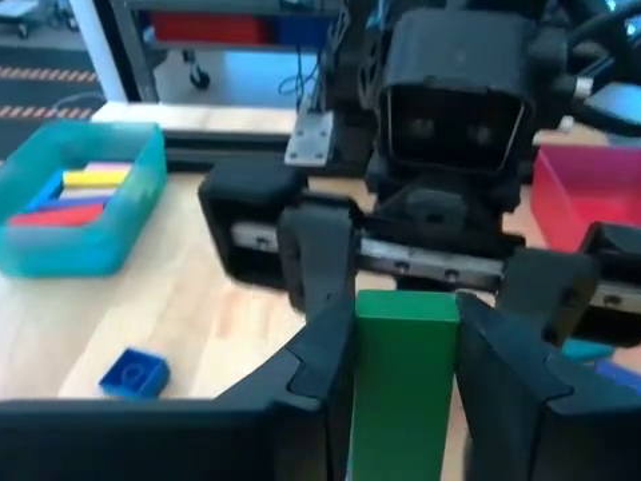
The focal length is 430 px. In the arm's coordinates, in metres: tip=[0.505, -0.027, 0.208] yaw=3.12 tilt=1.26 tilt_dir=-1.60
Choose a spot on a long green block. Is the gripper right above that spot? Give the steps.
Long green block: pixel (402, 368)
Going straight down, the gripper lands at: (402, 320)
Offset right in the image: about -0.001 m
Offset up in the image: about -0.015 m
Image right, in the arm's axes = (cos(yaw), sin(yaw)) = (cos(3.12), sin(3.12)) = (-1.000, 0.022)
Image up, in the arm's axes = (-sin(yaw), cos(yaw)) = (-0.022, -1.000)
Move = offset right * image right + offset up * image up = -0.001 * (-1.000, 0.022) + (-0.015) * (-0.022, -1.000) = (0.001, 0.015) m
New position = tip + move = (0.505, -0.027) + (0.001, 0.015) = (0.506, -0.012) m
Distance to move = sqrt(0.001^2 + 0.015^2) = 0.015 m
Lined up (within 0.02 m)? 0.015 < 0.02, so yes
